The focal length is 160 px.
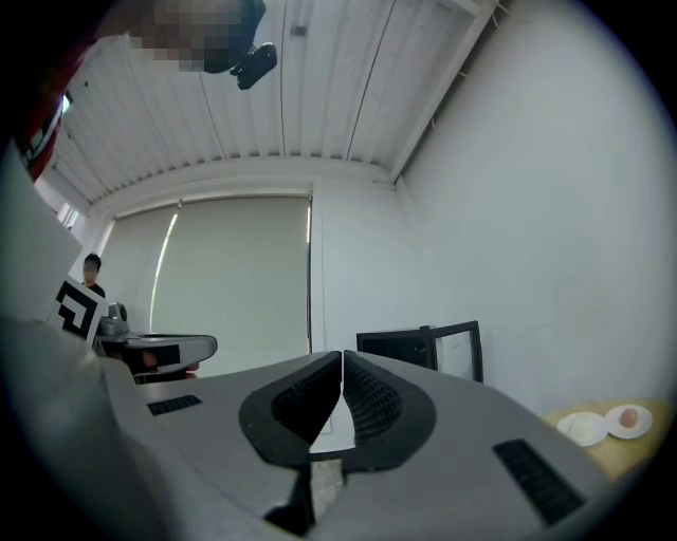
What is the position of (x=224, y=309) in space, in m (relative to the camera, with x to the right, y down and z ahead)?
(-1.070, 0.360, 1.268)

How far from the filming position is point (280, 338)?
1279mm

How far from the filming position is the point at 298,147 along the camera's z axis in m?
1.588

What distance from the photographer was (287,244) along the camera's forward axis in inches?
62.93

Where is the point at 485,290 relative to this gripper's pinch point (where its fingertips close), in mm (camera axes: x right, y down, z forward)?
(986, 82, 756)

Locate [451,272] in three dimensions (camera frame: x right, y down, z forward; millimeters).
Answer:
(910, 15, 1164)

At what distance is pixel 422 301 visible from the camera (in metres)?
1.401

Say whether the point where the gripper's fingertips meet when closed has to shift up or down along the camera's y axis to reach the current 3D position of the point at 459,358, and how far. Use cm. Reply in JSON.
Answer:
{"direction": "down", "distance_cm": 39.2}

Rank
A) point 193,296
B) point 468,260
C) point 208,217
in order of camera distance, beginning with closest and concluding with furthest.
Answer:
point 468,260, point 193,296, point 208,217

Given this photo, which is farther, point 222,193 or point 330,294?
point 222,193

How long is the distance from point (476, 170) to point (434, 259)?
0.830m

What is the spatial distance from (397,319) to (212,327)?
5.483 ft

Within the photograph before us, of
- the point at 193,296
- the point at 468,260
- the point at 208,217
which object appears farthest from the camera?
the point at 208,217

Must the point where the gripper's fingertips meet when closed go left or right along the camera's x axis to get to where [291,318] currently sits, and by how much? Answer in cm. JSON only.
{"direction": "left", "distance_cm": 43.1}

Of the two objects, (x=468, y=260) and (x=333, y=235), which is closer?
(x=468, y=260)

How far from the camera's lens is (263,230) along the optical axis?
5.266 ft

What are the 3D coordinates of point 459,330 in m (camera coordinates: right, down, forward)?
(0.580, 0.293, 0.647)

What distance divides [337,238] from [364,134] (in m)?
1.282

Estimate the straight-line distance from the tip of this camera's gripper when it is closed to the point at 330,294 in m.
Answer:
1.195

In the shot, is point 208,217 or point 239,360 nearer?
point 239,360

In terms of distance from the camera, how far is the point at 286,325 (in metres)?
1.324

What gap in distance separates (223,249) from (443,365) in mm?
2004

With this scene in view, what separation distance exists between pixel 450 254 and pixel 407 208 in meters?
0.792

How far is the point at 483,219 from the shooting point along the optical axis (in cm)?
87.0

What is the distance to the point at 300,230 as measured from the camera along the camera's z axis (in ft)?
5.508

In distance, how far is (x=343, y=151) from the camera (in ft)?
5.591

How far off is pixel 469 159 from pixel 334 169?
4.702 feet
